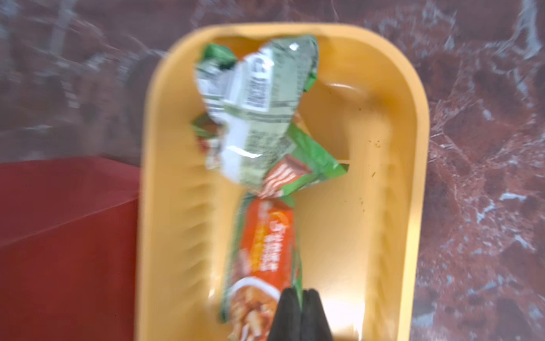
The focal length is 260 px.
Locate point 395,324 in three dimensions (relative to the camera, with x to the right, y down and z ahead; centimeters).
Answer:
(6.4, 7.3, 13.4)

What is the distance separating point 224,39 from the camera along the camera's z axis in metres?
0.156

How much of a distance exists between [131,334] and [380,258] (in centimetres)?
17.8

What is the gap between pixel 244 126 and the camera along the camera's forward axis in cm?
13.4

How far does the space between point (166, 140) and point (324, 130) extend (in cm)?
11.0

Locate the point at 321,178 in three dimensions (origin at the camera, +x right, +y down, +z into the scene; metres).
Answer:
(0.031, 0.004, 0.162)

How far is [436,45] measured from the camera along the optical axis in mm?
168

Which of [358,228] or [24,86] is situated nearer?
[358,228]

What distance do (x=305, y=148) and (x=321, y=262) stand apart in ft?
0.306

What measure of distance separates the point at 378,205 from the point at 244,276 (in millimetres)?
101

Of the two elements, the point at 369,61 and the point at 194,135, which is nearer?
the point at 369,61

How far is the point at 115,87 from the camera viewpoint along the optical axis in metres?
0.265

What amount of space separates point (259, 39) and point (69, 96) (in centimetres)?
24.0

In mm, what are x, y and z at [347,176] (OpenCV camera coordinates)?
(57, 4, 192)

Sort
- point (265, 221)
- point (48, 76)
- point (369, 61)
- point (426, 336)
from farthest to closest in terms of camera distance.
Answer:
point (48, 76), point (426, 336), point (265, 221), point (369, 61)

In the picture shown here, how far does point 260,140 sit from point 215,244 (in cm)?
13.0

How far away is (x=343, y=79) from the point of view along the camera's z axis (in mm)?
183

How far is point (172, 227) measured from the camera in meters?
0.189

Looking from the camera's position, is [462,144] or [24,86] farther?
[24,86]

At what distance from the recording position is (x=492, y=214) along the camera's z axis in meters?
0.168

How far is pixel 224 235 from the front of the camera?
0.230 metres

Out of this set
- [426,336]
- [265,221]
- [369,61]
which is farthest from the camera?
[426,336]

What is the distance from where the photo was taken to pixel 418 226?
124 mm
